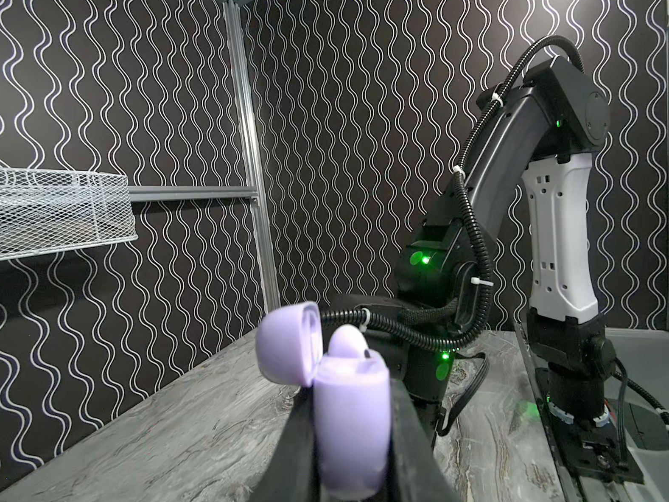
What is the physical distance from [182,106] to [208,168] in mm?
155

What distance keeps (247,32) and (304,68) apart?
247 mm

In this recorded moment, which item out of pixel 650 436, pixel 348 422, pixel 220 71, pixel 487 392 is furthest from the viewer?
pixel 220 71

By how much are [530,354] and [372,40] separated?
768 millimetres

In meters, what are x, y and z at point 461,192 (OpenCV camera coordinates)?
(0.118, -0.051, 0.251)

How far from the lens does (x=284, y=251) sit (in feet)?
3.191

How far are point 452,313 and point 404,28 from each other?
0.699 meters

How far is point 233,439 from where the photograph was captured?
471 millimetres

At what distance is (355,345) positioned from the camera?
0.087 metres

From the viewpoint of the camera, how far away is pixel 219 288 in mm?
845

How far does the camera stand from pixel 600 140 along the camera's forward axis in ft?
0.947

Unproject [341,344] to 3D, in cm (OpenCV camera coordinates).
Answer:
(0.3, 2.6, 8.8)

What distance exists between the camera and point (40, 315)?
1.735 feet

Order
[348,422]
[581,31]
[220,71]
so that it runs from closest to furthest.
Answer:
[348,422] < [581,31] < [220,71]

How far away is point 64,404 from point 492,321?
2.899 ft

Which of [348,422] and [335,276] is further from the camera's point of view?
[335,276]

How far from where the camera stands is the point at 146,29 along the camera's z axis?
0.679 meters

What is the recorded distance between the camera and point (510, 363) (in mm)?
530

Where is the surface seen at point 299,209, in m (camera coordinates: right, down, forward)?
(-0.108, -0.126, 0.911)

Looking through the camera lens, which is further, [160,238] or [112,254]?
[160,238]

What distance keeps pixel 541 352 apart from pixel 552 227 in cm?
16.3

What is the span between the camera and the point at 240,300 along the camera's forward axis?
90.4 centimetres

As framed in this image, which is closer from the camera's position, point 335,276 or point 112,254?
point 112,254
